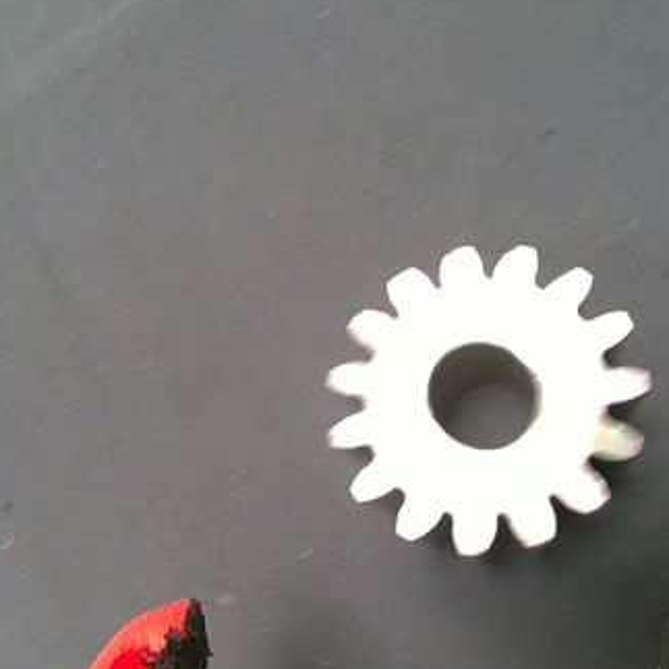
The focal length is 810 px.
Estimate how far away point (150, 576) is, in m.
0.139
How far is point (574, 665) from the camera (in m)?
0.124
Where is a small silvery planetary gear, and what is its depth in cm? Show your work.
Pixel: (518, 317)
Endpoints: (488, 276), (488, 547)
Size in the image = 547 - 276 = 271 px
Real size: about 3.9 cm
Distance = focal length * real size / size in the image = 810 * 3.9 / 271 = 11.7 cm
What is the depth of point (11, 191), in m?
0.158
